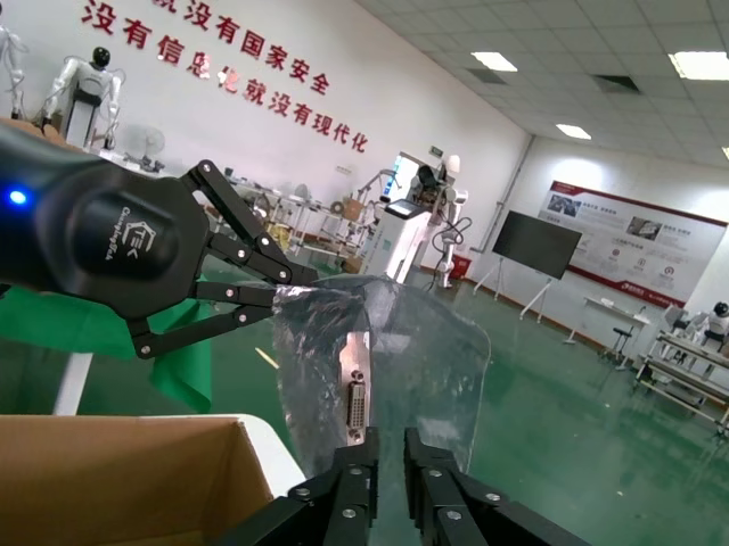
Is the silver end bracket at (357, 404) more in the foreground than the spot at pixel (502, 113)? Return a boolean.
Answer: true
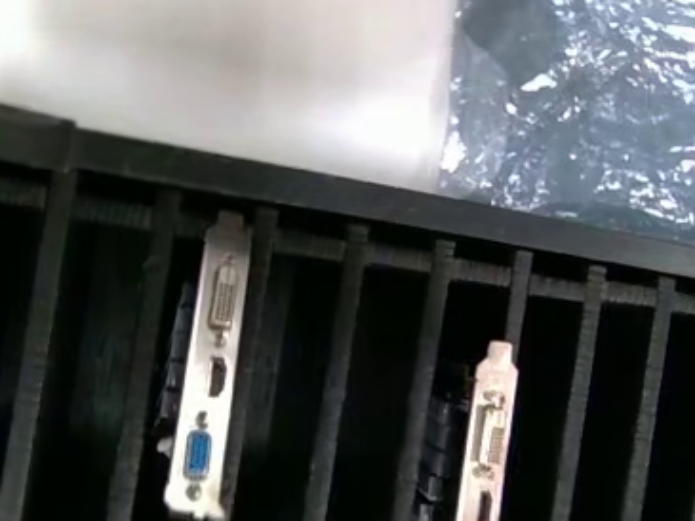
Is the spot at pixel (619, 415) more in the foreground than the spot at pixel (387, 105)? Return a boolean.
Answer: true
